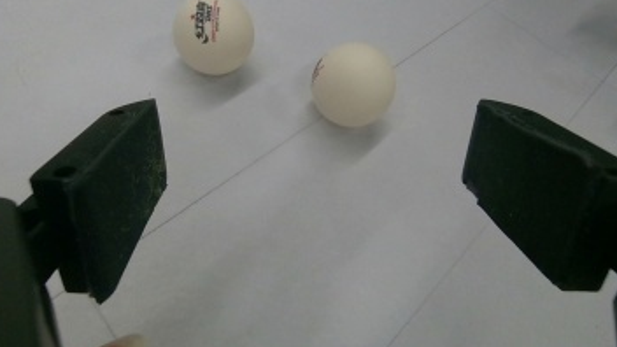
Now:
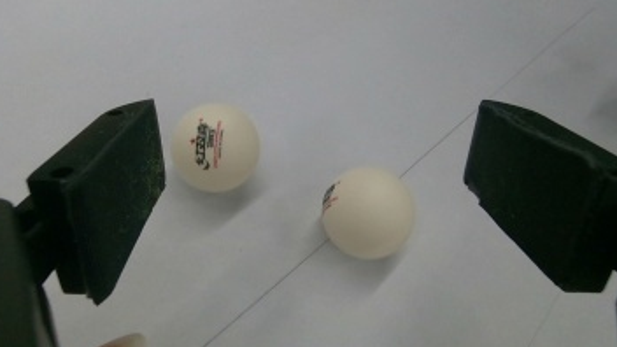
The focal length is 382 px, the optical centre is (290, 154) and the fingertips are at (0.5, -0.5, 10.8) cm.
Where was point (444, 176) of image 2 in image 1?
[430, 73]
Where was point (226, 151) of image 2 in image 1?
[223, 27]
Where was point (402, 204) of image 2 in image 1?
[384, 73]
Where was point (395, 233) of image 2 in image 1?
[378, 102]
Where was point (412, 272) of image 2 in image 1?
[397, 146]
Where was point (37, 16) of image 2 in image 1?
out of view
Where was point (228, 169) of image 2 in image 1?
[225, 44]
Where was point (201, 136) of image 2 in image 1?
[200, 12]
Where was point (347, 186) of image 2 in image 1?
[334, 57]
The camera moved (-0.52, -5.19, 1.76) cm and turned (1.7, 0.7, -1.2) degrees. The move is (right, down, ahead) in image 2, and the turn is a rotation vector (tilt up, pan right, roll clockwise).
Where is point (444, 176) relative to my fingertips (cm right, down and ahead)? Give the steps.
In image 1: (430, 73)
Lens distortion: small
Corrected for the turn = (430, 73) rotated by (-1.7, -0.7, 1.2) degrees = (425, 88)
Shift in y = 88 - 176 = -88 px
Pixels from centre = 88 - 154 = -66 px
Depth = (focal length * move down - pixels from centre * move ahead) / shift = (382 * (-5.19) - (-66) * 1.76) / (-88) = (-1982.58 - (-116.16)) / (-88) = -1866.42 / (-88) = 21.2 cm
Right of the camera = (x - centre x) * depth / focal length = (444 - 290) * 21.2 / 382 = 8.5 cm
Down from the camera = (y - centre y) * depth / focal length = (176 - 154) * 21.2 / 382 = 1.2 cm
From the fingertips = (right, down, depth) - fingertips = (8.5, 1.2, 21.2) - (0.5, -0.5, 10.8) = (8.0, 1.7, 10.4) cm
Between the fingers? no
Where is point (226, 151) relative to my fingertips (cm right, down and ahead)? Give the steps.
In image 1: (223, 27)
Lens distortion: small
Corrected for the turn = (223, 27) rotated by (-1.7, -0.7, 1.2) degrees = (221, 38)
Shift in y = 38 - 151 = -113 px
Pixels from centre = 38 - 154 = -116 px
Depth = (focal length * move down - pixels from centre * move ahead) / shift = (382 * (-5.19) - (-116) * 1.76) / (-113) = (-1982.58 - (-204.16)) / (-113) = -1778.42 / (-113) = 15.7 cm
Right of the camera = (x - centre x) * depth / focal length = (226 - 290) * 15.7 / 382 = -2.6 cm
Down from the camera = (y - centre y) * depth / focal length = (151 - 154) * 15.7 / 382 = -0.1 cm
From the fingertips = (right, down, depth) - fingertips = (-2.6, -0.1, 15.7) - (0.5, -0.5, 10.8) = (-3.1, 0.4, 4.9) cm
Between the fingers? no
